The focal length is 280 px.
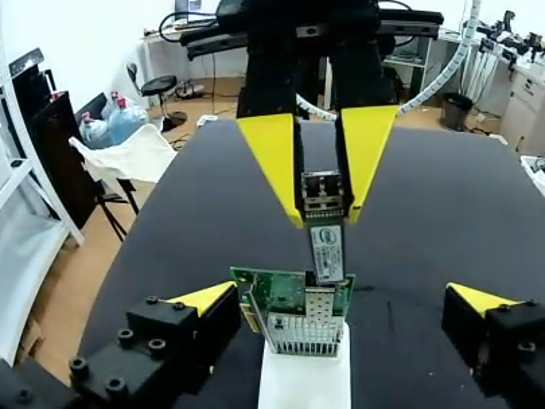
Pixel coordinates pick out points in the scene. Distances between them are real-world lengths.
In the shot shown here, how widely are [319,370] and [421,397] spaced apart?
3.97 inches

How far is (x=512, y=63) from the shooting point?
47.61 inches

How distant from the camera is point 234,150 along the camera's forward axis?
0.506 metres

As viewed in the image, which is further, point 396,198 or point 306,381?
point 396,198

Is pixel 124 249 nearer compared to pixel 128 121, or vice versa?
pixel 124 249

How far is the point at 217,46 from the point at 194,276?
0.255 metres

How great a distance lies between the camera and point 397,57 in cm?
206.0

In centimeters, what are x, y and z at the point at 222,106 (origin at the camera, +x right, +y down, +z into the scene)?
(-49.3, -88.6, 251.0)

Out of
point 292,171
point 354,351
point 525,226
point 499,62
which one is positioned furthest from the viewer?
point 499,62

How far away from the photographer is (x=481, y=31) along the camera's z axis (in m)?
1.452

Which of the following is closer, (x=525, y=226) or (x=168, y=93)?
(x=525, y=226)

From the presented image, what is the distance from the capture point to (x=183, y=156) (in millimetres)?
506

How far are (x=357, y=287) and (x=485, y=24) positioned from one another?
7.900 feet

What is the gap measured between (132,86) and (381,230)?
2.727 m

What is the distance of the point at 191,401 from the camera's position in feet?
0.709

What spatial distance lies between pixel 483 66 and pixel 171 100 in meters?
3.038

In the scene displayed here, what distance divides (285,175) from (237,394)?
217 mm

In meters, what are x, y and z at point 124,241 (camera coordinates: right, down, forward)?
(-0.216, 0.055, 0.366)

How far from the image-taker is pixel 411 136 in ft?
1.637

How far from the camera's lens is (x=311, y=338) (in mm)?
194

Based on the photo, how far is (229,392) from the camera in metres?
0.223

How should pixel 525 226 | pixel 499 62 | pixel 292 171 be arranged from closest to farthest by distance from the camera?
1. pixel 292 171
2. pixel 525 226
3. pixel 499 62

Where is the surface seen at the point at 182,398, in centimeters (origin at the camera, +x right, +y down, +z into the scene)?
(-9.9, 18.5, 21.8)
